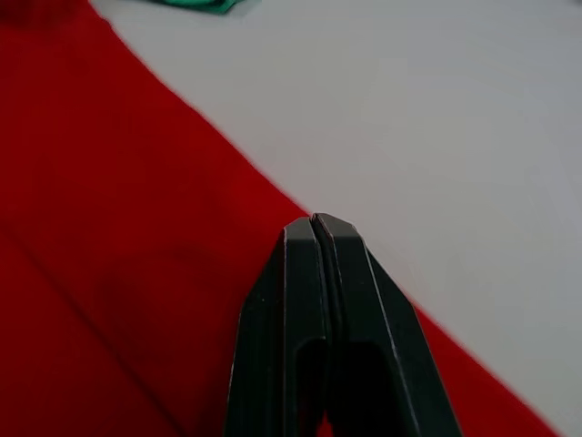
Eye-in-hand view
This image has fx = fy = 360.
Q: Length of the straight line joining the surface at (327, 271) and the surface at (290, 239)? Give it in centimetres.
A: Around 1.0 cm
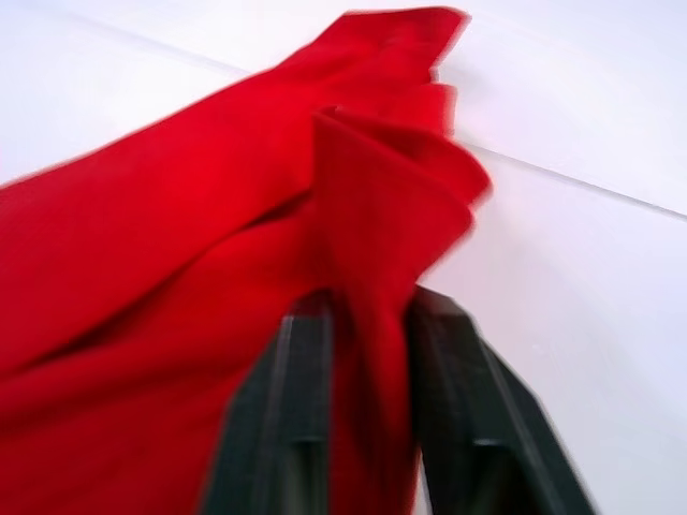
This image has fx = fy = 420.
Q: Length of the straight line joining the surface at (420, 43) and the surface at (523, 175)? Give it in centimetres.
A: Around 6.8 cm
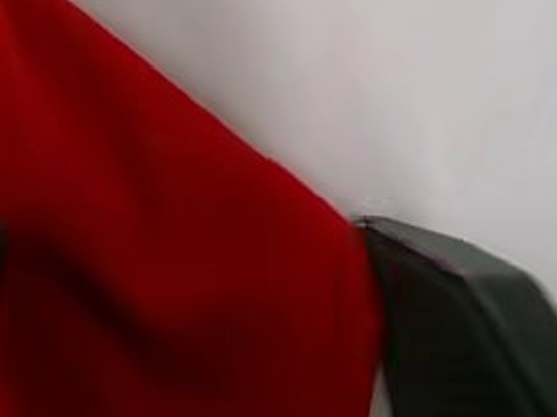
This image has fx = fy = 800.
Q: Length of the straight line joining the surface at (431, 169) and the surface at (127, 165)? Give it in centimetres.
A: Around 3.6 cm
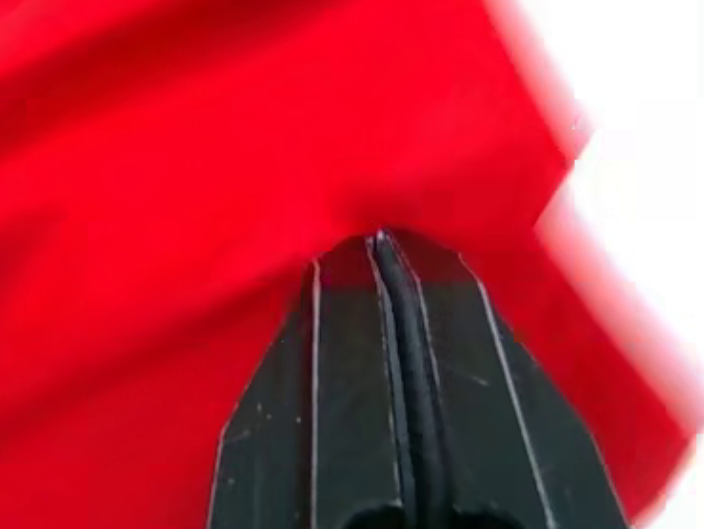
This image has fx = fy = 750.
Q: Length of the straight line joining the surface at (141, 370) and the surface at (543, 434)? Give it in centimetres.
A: Around 5.1 cm
